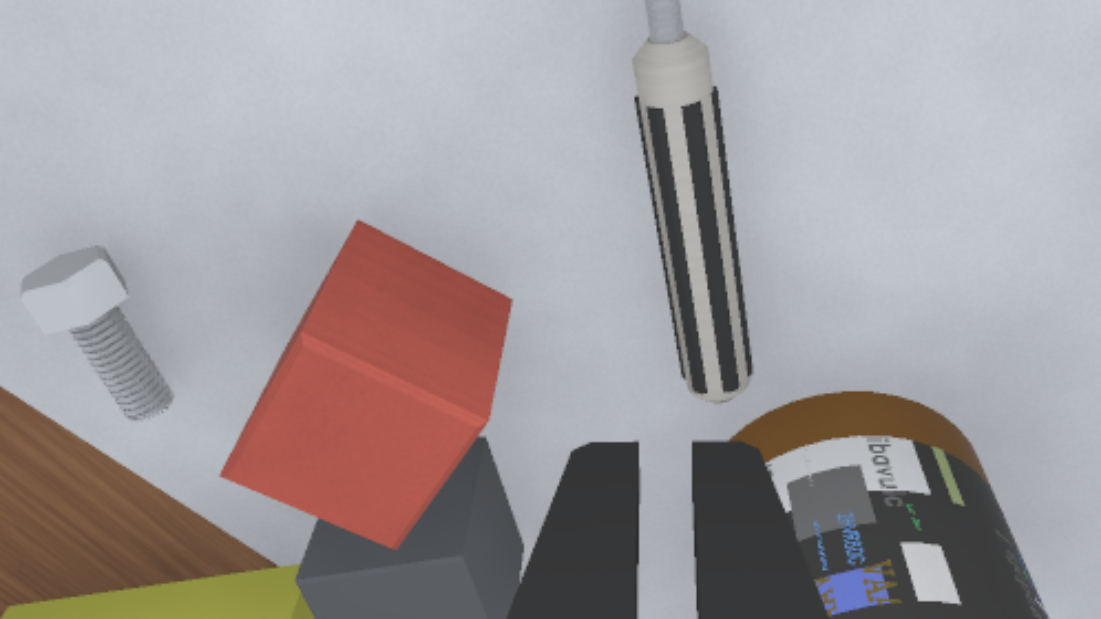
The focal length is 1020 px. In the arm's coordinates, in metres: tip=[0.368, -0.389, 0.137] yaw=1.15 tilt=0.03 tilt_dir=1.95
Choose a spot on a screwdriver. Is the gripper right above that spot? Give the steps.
Screwdriver: at (679, 122)
Where the gripper would land: (651, 87)
Offset right in the image ≈ 0.005 m
Offset up in the image ≈ -0.006 m
Image right, in the arm's axes = (cos(yaw), sin(yaw)) = (cos(1.15), sin(1.15)) = (0.408, 0.913)
Image up, in the arm's axes = (-sin(yaw), cos(yaw)) = (-0.913, 0.408)
Move = offset right · image right + offset up · image up = 0.005 · (0.408, 0.913) + (-0.006) · (-0.913, 0.408) = (0.008, 0.002) m
New position = tip + move = (0.368, -0.389) + (0.008, 0.002) = (0.376, -0.387) m
Length of the move = √(0.008² + 0.002²) = 0.008 m
Lined up (within 0.02 m)? 0.008 < 0.02, so yes
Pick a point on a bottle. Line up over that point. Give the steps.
Bottle: at (934, 606)
Where the gripper would land: (651, 87)
Offset right in the image ≈ 0.045 m
Offset up in the image ≈ -0.074 m
Image right, in the arm's axes = (cos(yaw), sin(yaw)) = (cos(1.15), sin(1.15)) = (0.408, 0.913)
Image up, in the arm's axes = (-sin(yaw), cos(yaw)) = (-0.913, 0.408)
Move = offset right · image right + offset up · image up = 0.045 · (0.408, 0.913) + (-0.074) · (-0.913, 0.408) = (0.086, 0.011) m
New position = tip + move = (0.368, -0.389) + (0.086, 0.011) = (0.454, -0.378) m
Length of the move = √(0.086² + 0.011²) = 0.087 m
Lined up before moving (within 0.02 m)? 0.087 ≥ 0.02, so no
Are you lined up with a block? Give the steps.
Block: at (376, 390)
Where the gripper would land: (651, 87)
Offset right in the image ≈ -0.046 m
Offset up in the image ≈ -0.039 m
Image right, in the arm's axes = (cos(yaw), sin(yaw)) = (cos(1.15), sin(1.15)) = (0.408, 0.913)
Image up, in the arm's axes = (-sin(yaw), cos(yaw)) = (-0.913, 0.408)
Move = offset right · image right + offset up · image up = -0.046 · (0.408, 0.913) + (-0.039) · (-0.913, 0.408) = (0.017, -0.058) m
New position = tip + move = (0.368, -0.389) + (0.017, -0.058) = (0.385, -0.447) m
Length of the move = √(0.017² + (-0.058)²) = 0.060 m
Lined up (within 0.02 m)? 0.060 ≥ 0.02, so no
